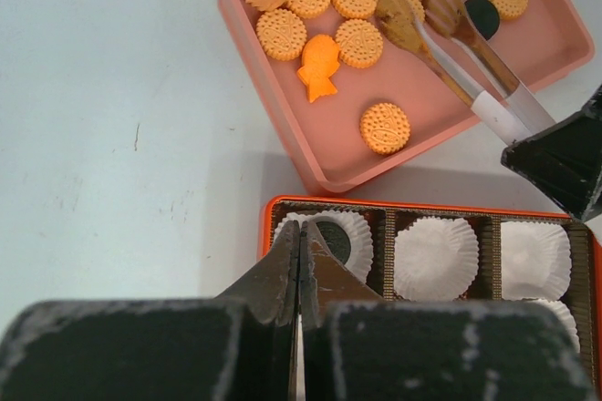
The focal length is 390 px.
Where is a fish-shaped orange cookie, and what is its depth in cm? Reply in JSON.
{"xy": [320, 50], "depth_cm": 36.1}
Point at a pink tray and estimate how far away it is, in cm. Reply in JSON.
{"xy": [543, 43], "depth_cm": 43.1}
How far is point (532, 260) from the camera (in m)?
0.402
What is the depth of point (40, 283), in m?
0.316
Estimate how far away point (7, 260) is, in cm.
31.3
